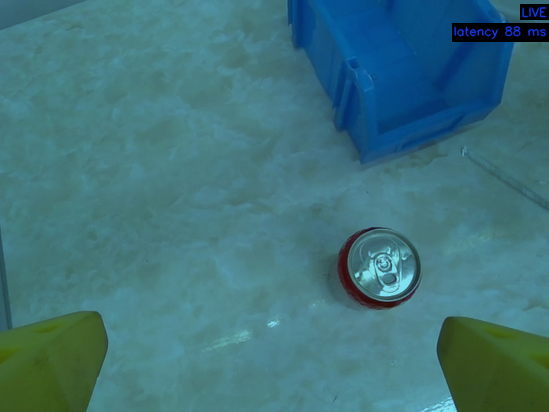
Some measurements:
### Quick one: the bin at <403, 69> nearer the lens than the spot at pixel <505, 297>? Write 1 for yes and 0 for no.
0

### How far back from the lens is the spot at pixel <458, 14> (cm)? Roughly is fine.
35 cm

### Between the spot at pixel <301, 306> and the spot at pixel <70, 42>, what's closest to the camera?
the spot at pixel <301, 306>

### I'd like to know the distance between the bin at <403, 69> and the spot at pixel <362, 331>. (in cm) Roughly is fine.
33 cm

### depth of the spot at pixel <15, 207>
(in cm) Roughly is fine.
42 cm

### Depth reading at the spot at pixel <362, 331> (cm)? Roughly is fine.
35 cm

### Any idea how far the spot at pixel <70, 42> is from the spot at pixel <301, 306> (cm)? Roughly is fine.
50 cm

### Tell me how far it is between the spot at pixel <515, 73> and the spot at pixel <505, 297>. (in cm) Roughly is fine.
28 cm

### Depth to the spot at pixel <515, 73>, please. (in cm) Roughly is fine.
42 cm

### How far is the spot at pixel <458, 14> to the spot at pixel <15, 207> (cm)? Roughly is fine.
56 cm

